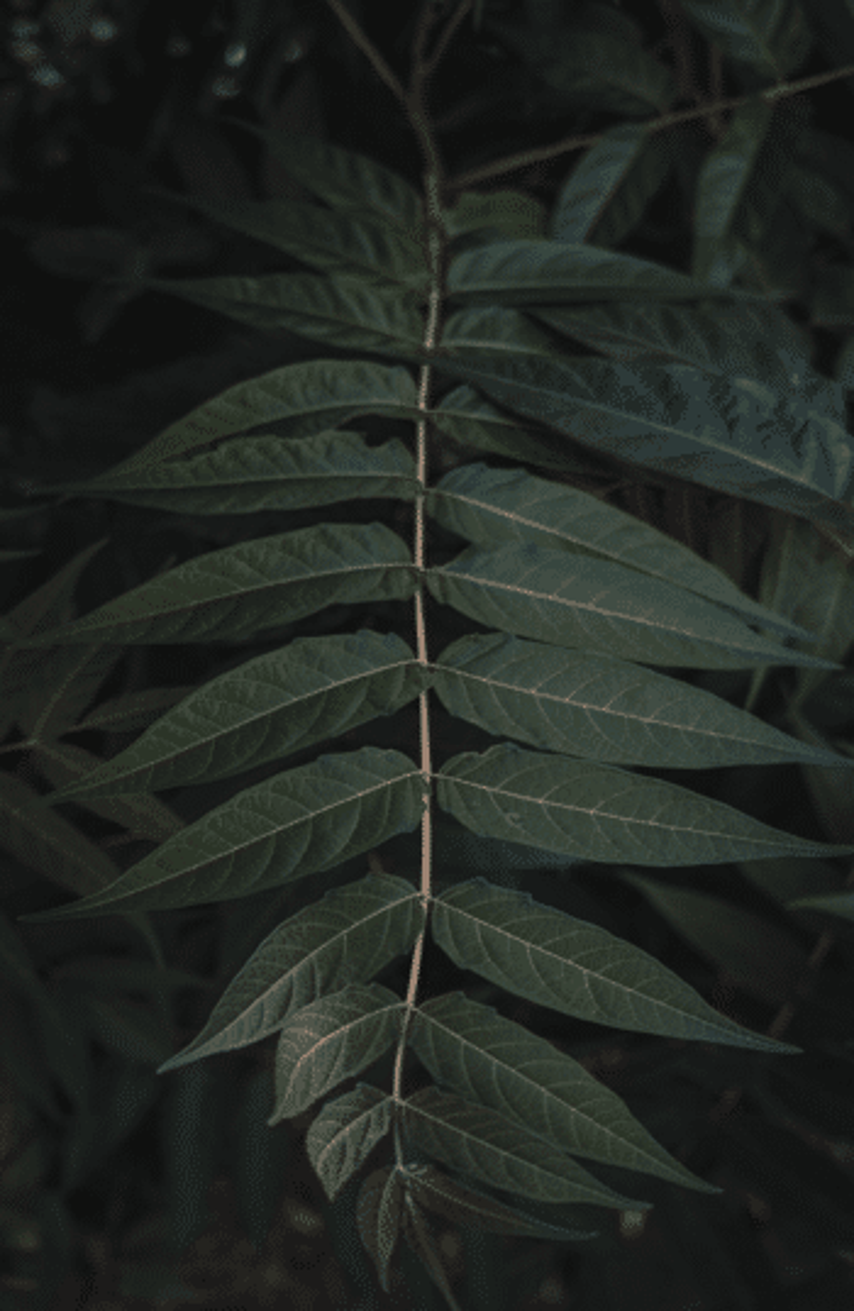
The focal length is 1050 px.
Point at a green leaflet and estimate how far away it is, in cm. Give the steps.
Pixel: (599, 611)
Endpoints: (433, 572), (828, 665)
Apparent size = √((828 − 433)² + (665 − 572)²) = 406 px
Real size ≈ 11.5 cm
Depth = focal length × real size ÷ apparent size = 1050 × 11.5 ÷ 406 = 29.7 cm
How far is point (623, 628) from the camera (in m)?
0.293
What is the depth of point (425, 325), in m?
0.375
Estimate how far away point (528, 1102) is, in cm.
27.8
